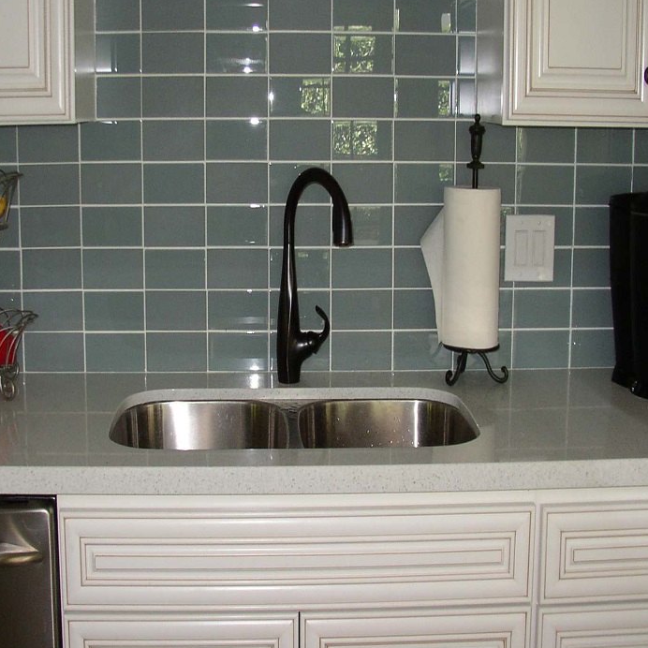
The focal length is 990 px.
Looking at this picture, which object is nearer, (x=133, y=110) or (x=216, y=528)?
(x=216, y=528)

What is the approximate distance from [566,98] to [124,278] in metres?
0.99

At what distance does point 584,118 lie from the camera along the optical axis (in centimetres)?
189

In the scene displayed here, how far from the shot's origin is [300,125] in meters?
2.12

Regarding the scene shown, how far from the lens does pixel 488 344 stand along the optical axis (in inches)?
80.7

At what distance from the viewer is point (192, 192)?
2.13 metres

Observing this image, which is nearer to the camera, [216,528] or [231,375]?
[216,528]

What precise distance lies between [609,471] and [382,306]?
2.28 feet

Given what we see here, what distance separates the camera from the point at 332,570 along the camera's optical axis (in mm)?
1647

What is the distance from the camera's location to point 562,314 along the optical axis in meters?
2.24

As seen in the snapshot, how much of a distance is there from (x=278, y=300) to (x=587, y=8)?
85cm

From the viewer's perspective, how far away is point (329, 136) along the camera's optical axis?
213cm

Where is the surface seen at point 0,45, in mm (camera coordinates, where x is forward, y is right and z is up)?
(1791, -598, 515)

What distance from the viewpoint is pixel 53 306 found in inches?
84.9

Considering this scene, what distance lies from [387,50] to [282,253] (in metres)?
0.49

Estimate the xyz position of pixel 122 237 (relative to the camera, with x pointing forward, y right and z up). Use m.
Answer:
(2.14, -0.44, 0.19)

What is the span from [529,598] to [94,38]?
140cm

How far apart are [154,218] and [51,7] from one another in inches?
20.3

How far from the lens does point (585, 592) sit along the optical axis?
1694 mm

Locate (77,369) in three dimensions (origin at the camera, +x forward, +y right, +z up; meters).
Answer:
(2.18, -0.55, -0.10)

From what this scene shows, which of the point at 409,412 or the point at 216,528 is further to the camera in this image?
the point at 409,412
